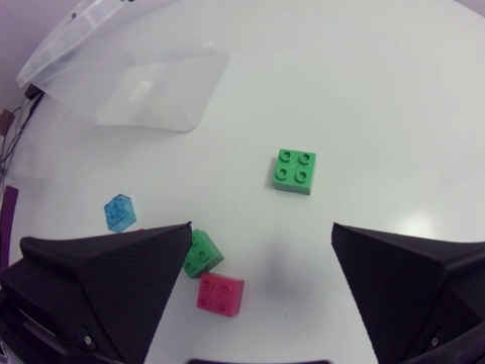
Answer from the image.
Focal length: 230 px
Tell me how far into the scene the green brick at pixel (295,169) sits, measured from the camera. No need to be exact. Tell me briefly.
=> The distance between the lens and the green brick at pixel (295,169) is 19 centimeters.
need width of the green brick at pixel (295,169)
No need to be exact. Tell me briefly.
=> To grasp the green brick at pixel (295,169), the gripper must open about 3 centimeters.
